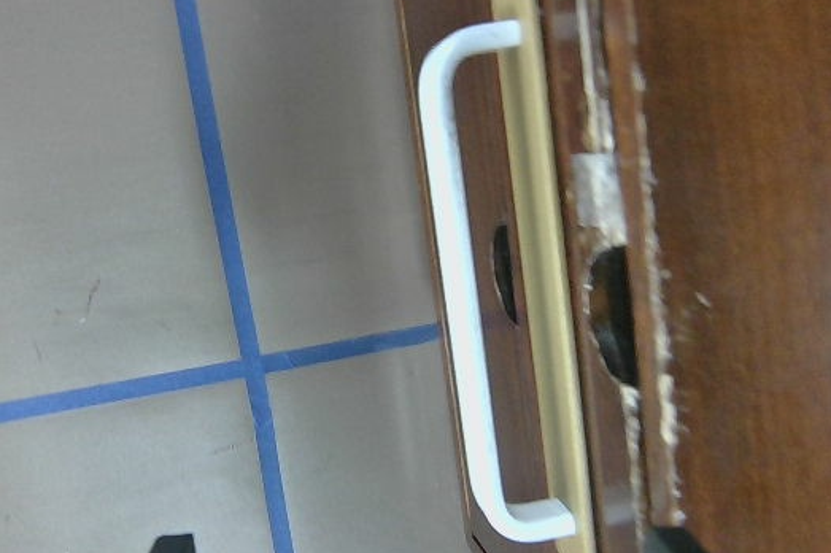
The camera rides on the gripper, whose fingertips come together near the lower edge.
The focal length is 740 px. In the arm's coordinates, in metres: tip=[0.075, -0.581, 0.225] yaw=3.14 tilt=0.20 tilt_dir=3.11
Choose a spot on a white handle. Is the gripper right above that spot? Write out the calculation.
White handle: at (529, 522)
Going straight down, the gripper lands at: (299, 344)
Offset right in the image ~ 0.057 m
Offset up in the image ~ -0.032 m
Image right, in the arm's axes = (cos(yaw), sin(yaw)) = (cos(3.14), sin(3.14)) = (-1.000, 0.002)
Image up, in the arm's axes = (-sin(yaw), cos(yaw)) = (-0.002, -1.000)
Move = offset right * image right + offset up * image up = 0.057 * (-1.000, 0.002) + (-0.032) * (-0.002, -1.000) = (-0.057, 0.032) m
Target = tip + move = (0.075, -0.581) + (-0.057, 0.032) = (0.018, -0.549) m
Distance to move = sqrt((-0.057)**2 + 0.032**2) = 0.065 m
Lined up (within 0.02 m)? 0.065 >= 0.02, so no
